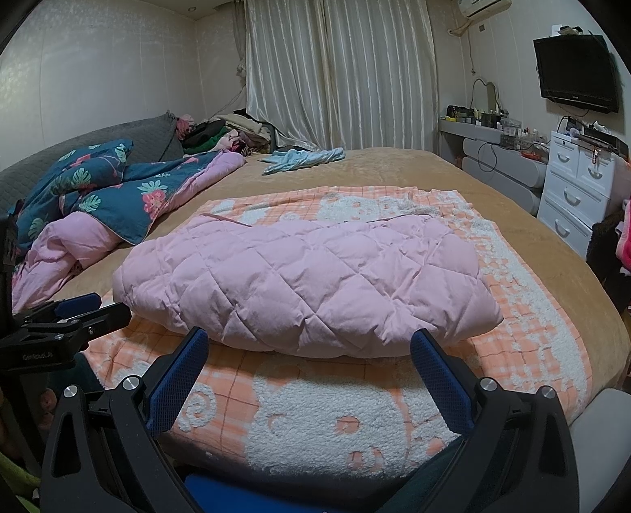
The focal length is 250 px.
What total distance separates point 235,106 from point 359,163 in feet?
7.458

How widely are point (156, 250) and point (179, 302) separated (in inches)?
6.40

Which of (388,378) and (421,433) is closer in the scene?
(421,433)

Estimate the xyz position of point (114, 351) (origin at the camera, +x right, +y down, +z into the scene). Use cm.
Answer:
(-35.5, 16.8, 31.0)

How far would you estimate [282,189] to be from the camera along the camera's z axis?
40.09 inches

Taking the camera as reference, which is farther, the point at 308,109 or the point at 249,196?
the point at 308,109

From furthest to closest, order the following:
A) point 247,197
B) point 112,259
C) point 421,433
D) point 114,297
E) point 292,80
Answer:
point 292,80 → point 247,197 → point 112,259 → point 114,297 → point 421,433

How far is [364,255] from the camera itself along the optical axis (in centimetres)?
32.9

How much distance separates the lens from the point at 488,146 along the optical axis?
1554 millimetres

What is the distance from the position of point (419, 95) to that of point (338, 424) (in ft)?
10.437

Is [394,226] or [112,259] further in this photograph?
[112,259]

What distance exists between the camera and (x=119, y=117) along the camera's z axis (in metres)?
1.396

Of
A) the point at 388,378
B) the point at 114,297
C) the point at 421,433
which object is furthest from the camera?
the point at 114,297

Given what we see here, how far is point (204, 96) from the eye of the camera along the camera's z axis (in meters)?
2.580

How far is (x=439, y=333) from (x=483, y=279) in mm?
85

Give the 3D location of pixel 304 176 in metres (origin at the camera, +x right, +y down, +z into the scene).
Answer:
(-0.049, -0.381, 1.149)

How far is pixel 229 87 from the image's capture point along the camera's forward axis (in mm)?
2508

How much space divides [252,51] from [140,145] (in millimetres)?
1815

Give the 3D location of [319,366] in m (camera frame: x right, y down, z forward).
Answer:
(0.006, 0.141, 0.299)

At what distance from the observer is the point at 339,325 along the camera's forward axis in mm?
256

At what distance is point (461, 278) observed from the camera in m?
0.250

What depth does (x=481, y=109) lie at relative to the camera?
2.055 m

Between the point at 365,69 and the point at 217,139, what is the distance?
183.7 centimetres
